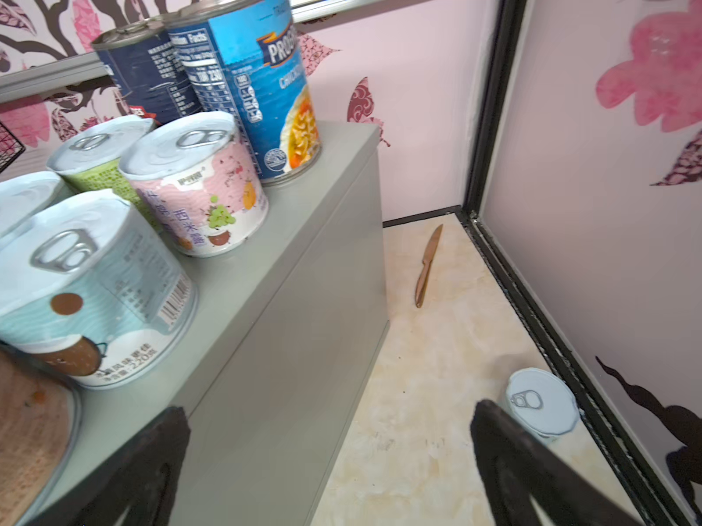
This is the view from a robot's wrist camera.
Prompt: Tell me which of the pale can seen at (541, 403) and the spot at pixel (550, 314) is more distant from the lens.
Response: The spot at pixel (550, 314).

Prompt: Find the distance between the spot at pixel (141, 272) and the camera. Measure in cm.
Response: 13.0 centimetres.

Prompt: Camera-to-spot at pixel (298, 403) range in cm?
Response: 26.8 centimetres.

Prompt: Estimate depth: the spot at pixel (223, 493). Measure in cm.
Response: 19.2 centimetres.

Prompt: What depth would a depth sensor at the camera report for the spot at pixel (478, 251) in cm?
Response: 62.8 centimetres.

Prompt: What's the depth to the spot at pixel (77, 328) in cm?
Response: 11.4 centimetres.

Prompt: Give the 3D distance separating the pale can seen at (541, 403) and the spot at pixel (550, 314). Measure in cm.
Response: 23.5 centimetres.

Prompt: The spot at pixel (1, 43) is how far from the camera in cm?
Response: 39.3 centimetres.

